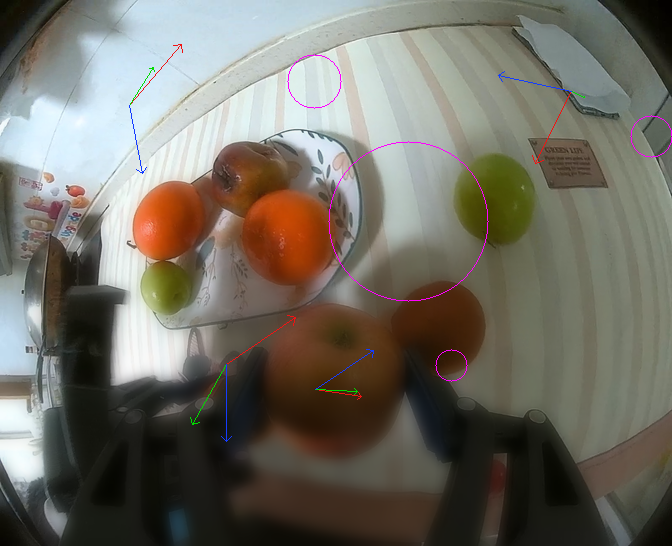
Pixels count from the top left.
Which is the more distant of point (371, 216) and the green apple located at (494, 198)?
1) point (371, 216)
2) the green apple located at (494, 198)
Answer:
1) point (371, 216)
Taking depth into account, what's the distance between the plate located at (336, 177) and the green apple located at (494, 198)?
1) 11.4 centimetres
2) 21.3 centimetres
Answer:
1) 11.4 centimetres
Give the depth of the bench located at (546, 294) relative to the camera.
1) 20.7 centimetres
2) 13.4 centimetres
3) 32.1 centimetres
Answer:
2) 13.4 centimetres
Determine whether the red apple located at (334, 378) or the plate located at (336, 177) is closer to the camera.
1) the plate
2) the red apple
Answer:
2) the red apple
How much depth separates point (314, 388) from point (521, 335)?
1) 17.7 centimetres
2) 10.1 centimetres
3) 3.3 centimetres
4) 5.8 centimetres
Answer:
4) 5.8 centimetres
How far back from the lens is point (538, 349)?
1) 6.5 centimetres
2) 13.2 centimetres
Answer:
2) 13.2 centimetres
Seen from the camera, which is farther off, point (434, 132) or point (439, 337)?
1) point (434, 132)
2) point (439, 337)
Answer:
1) point (434, 132)
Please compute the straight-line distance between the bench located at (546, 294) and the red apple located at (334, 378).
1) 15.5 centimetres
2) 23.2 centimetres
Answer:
1) 15.5 centimetres
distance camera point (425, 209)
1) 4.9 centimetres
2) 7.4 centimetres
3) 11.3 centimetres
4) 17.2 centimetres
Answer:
4) 17.2 centimetres
